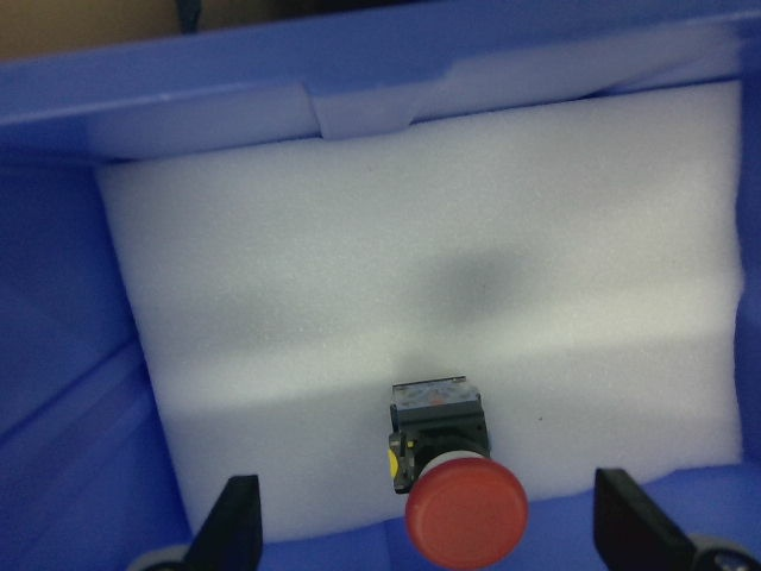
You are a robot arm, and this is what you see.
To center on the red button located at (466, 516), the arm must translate right.
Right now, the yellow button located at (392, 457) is 4.3 cm from the gripper tips.
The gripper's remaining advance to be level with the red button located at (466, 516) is 0.8 cm.
